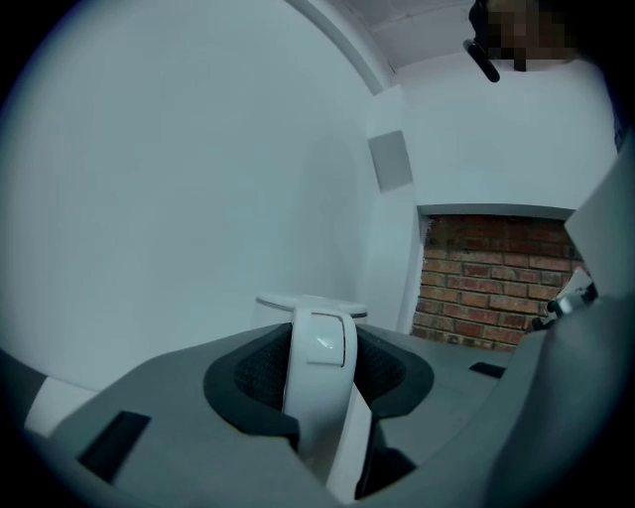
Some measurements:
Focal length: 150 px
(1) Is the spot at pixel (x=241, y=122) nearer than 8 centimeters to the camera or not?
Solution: no
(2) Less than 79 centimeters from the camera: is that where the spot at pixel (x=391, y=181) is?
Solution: yes
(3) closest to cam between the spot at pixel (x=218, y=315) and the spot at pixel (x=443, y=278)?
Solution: the spot at pixel (x=218, y=315)
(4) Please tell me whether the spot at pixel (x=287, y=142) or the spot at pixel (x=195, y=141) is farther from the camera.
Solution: the spot at pixel (x=287, y=142)
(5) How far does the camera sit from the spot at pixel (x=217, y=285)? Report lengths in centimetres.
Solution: approximately 19.4 centimeters
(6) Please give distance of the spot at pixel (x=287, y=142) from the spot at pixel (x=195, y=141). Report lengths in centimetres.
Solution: approximately 16.6 centimeters
